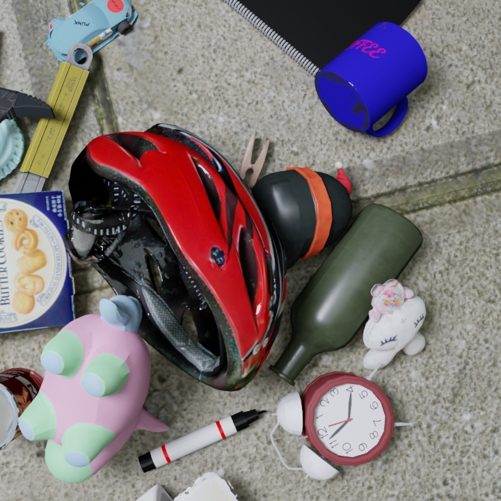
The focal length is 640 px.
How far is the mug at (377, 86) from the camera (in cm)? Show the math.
Opposite edges: (333, 118), (420, 45)
Actual size ≈ 12.1 cm
Size in the image = √((420 − 333)² + (118 − 45)²) = 114 px
Depth = focal length × actual size ÷ size in the image = 640 × 12.1 ÷ 114 = 67.9 cm
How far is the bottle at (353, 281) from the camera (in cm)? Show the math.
Opposite edges: (400, 214), (281, 377)
Actual size ≈ 21.3 cm
Size in the image = √((400 − 281)² + (377 − 214)²) = 202 px
Depth = focal length × actual size ÷ size in the image = 640 × 21.3 ÷ 202 = 67.5 cm
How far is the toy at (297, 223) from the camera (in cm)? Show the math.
Opposite edges: (278, 171), (316, 254)
Actual size ≈ 9.6 cm
Size in the image = √((316 − 278)² + (254 − 171)²) = 91 px
Depth = focal length × actual size ÷ size in the image = 640 × 9.6 ÷ 91 = 67.5 cm
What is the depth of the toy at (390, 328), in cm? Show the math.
Opposite edges: (387, 280), (387, 365)
Actual size ≈ 8.7 cm
Size in the image = 365 − 280 = 85 px
Depth = focal length × actual size ÷ size in the image = 640 × 8.7 ÷ 85 = 65.5 cm
